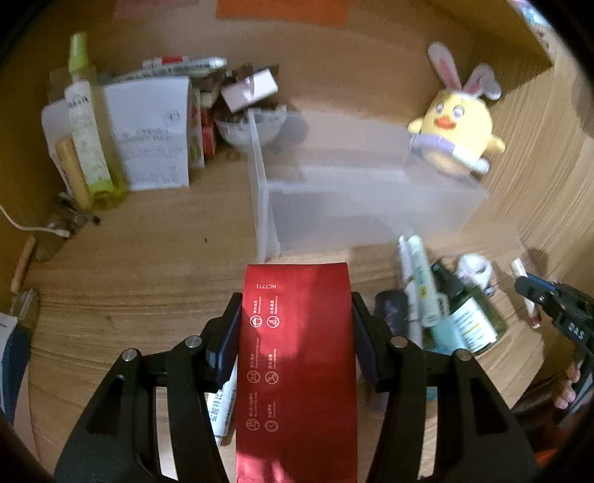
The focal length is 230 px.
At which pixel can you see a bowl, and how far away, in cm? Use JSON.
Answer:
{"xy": [236, 132], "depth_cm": 27.3}

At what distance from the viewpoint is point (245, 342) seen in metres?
0.093

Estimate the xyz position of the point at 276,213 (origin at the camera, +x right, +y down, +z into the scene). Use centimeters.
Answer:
(-1.4, -1.9, 15.3)

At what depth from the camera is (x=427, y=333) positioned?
0.472 feet

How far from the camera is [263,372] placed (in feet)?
0.279

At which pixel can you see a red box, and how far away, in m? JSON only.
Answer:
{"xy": [297, 357], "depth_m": 0.090}

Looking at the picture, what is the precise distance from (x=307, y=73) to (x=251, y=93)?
0.411ft

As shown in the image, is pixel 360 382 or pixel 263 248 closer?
pixel 360 382

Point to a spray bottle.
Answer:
[87,130]

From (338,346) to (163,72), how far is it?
29.8 centimetres

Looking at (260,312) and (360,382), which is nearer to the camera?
(260,312)

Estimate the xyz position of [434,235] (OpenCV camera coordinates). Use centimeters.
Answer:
(16.2, -0.7, 23.5)

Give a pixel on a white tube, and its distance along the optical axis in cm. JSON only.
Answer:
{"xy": [223, 405], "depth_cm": 10.1}

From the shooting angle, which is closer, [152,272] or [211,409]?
[211,409]

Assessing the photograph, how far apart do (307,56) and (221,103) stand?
16.6 centimetres

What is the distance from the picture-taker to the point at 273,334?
0.096 m

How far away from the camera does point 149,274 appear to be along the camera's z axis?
16.5 cm

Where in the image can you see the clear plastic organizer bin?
[356,193]

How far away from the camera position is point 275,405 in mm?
76

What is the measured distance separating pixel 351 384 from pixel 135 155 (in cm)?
29.5

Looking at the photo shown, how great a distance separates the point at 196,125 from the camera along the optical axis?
238mm

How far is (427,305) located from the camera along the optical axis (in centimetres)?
14.4
